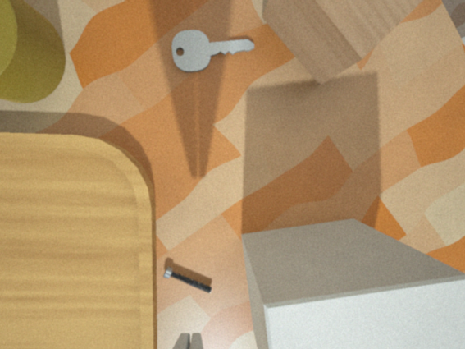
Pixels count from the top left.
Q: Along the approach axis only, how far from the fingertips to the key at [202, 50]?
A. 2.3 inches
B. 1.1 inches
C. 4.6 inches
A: A
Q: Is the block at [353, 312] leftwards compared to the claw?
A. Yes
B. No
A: B
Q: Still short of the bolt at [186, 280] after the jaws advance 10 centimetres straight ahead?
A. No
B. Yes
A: A
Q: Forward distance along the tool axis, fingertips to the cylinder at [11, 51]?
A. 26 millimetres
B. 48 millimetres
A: A
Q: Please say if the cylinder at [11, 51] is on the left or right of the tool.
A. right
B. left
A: B
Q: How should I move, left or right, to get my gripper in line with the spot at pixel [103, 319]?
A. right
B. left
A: B
